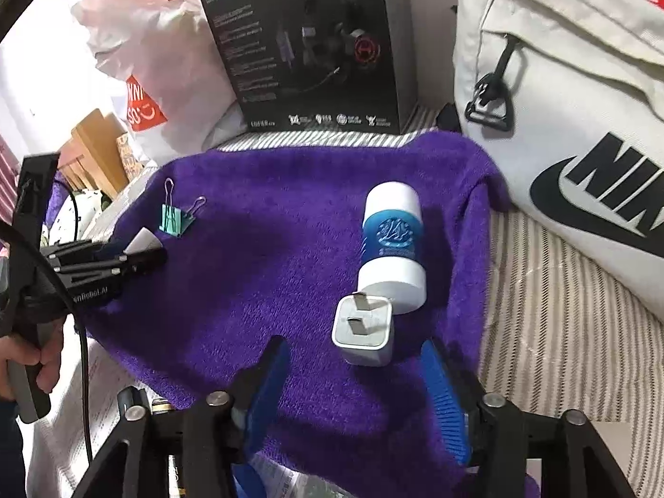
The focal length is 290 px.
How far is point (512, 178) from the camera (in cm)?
17.3
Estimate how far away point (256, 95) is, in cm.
29.8
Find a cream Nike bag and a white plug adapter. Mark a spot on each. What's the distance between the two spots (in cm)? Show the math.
Cream Nike bag: pixel (586, 158), depth ≈ 11.9 cm
White plug adapter: pixel (362, 331), depth ≈ 13.1 cm
Gap in the image plane ≈ 15.7 cm
Depth gap = 13.1 - 11.9 = 1.2 cm
Total distance = √(gap in the image plane² + depth gap²) = √(15.7² + 1.2²) = 15.7 cm
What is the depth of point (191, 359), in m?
0.166
